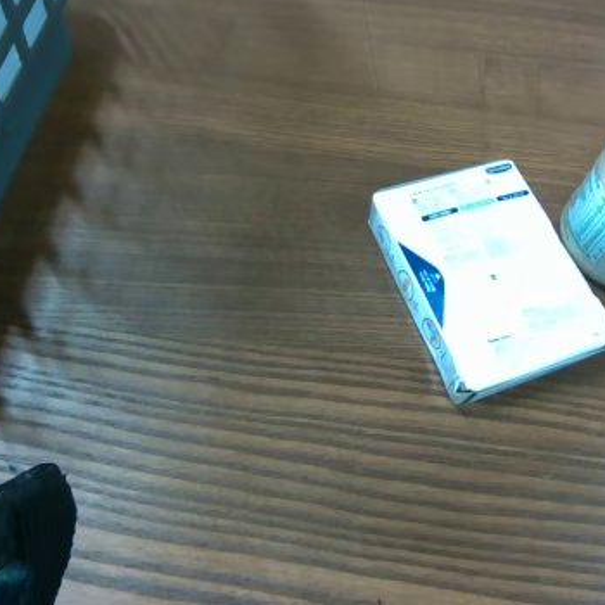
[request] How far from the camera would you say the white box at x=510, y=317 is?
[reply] 25.3 cm
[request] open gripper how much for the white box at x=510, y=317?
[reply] 8.2 cm
